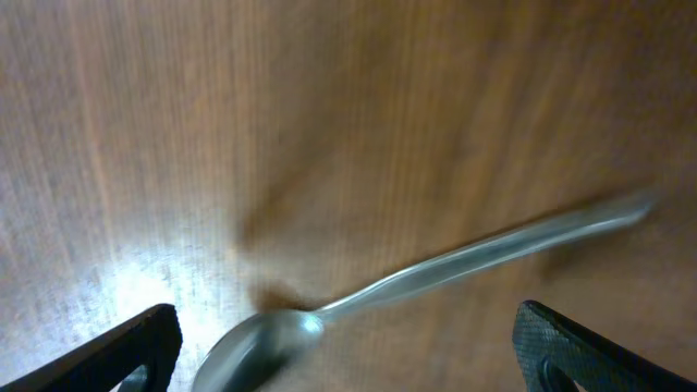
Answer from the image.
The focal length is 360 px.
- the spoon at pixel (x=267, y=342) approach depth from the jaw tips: 1.6 cm
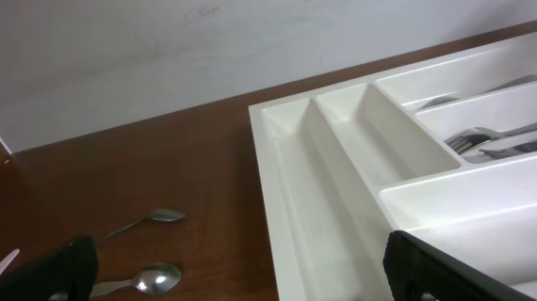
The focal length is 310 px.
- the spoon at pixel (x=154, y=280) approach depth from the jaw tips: 12.6 cm
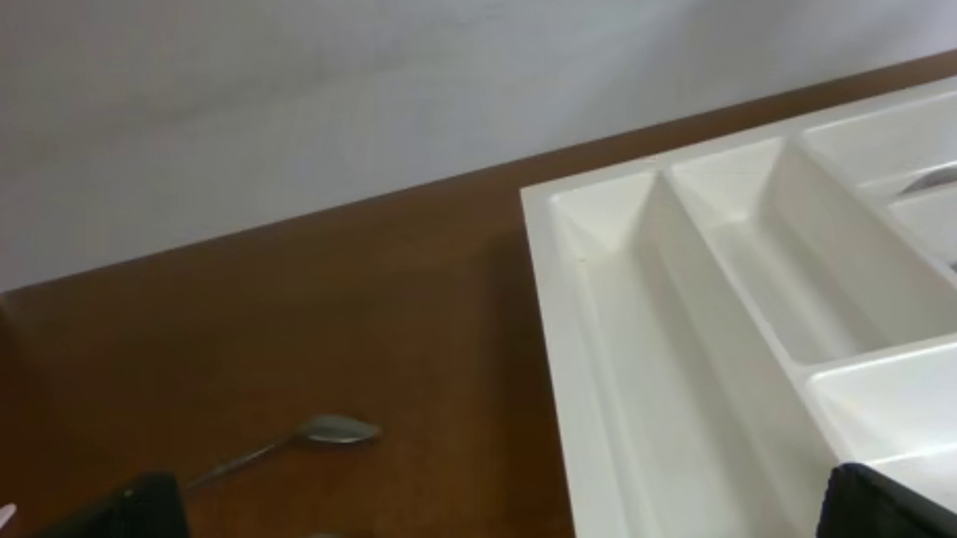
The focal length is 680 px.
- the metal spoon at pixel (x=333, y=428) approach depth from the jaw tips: 21.7 cm
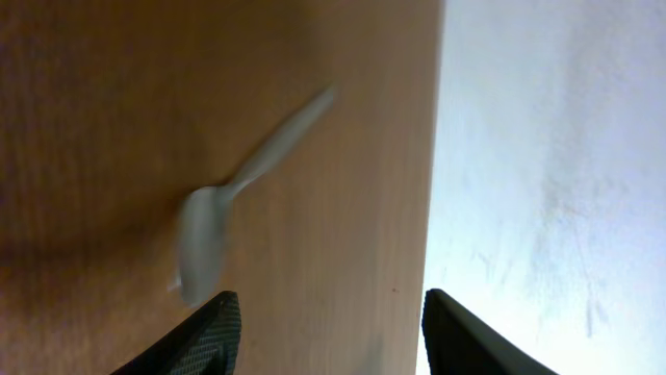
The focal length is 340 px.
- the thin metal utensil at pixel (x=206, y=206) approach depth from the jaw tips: 3.8 cm
